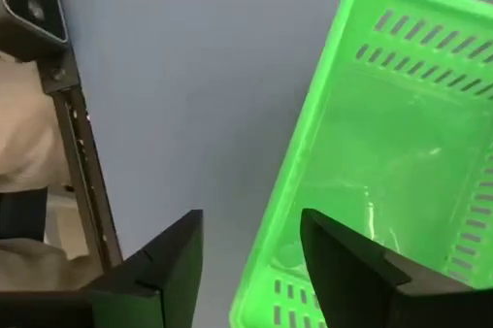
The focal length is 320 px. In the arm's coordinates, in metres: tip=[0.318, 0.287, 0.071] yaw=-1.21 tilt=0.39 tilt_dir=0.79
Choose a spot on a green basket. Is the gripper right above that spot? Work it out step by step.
Green basket: at (413, 160)
Going straight down, the gripper lands at: (264, 222)
Offset right in the image ≈ 0.078 m
Offset up in the image ≈ 0.027 m
Image right, in the arm's axes = (cos(yaw), sin(yaw)) = (cos(-1.21), sin(-1.21)) = (0.353, -0.936)
Image up, in the arm's axes = (-sin(yaw), cos(yaw)) = (0.936, 0.353)
Move = offset right × image right + offset up × image up = 0.078 × (0.353, -0.936) + 0.027 × (0.936, 0.353) = (0.053, -0.063) m
Goal = tip + move = (0.318, 0.287) + (0.053, -0.063) = (0.371, 0.224) m
Length of the move = √(0.053² + (-0.063)²) = 0.082 m
Lined up (within 0.02 m)? 0.082 ≥ 0.02, so no
